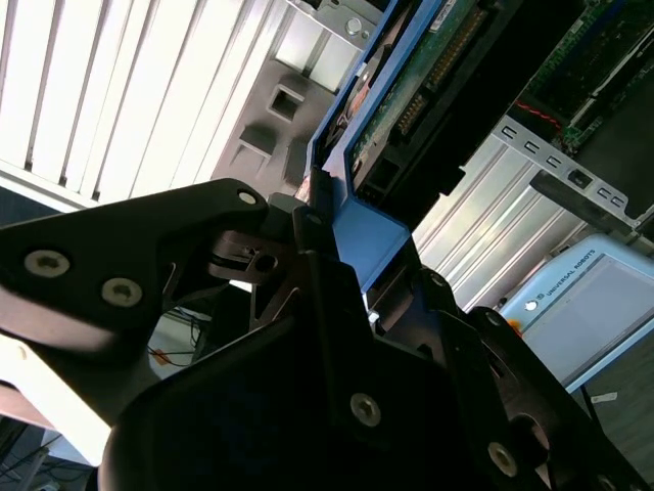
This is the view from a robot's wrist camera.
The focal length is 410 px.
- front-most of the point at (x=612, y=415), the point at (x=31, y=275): point at (x=31, y=275)
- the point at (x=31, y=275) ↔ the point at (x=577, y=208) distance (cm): 39.3
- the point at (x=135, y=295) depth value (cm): 6.9
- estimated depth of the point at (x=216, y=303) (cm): 139.1
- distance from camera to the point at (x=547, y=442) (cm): 9.4
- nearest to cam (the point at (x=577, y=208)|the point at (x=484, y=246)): point at (x=577, y=208)
